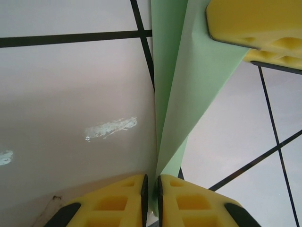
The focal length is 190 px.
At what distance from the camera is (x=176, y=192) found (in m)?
0.071

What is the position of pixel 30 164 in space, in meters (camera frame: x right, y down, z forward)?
(-0.048, 0.020, 0.074)

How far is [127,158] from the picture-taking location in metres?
0.093

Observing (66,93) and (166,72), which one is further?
(166,72)

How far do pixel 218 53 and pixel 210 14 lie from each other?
0.052 ft

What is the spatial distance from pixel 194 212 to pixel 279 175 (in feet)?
0.431

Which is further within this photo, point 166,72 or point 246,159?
point 246,159

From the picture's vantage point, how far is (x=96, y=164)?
8.6cm

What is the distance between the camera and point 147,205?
91 mm

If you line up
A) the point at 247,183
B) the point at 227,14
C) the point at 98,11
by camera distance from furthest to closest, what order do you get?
the point at 247,183 > the point at 98,11 > the point at 227,14

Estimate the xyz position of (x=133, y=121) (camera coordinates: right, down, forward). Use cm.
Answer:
(-0.8, 0.3, 9.6)

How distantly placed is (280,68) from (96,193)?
109mm

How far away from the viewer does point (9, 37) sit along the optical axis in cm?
7.4

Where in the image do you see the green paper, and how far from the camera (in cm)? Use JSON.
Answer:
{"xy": [189, 71], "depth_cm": 8.6}

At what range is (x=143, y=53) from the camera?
10.2 centimetres

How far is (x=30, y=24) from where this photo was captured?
0.255ft

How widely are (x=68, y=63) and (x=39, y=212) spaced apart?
63mm

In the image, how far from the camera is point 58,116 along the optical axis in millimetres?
80
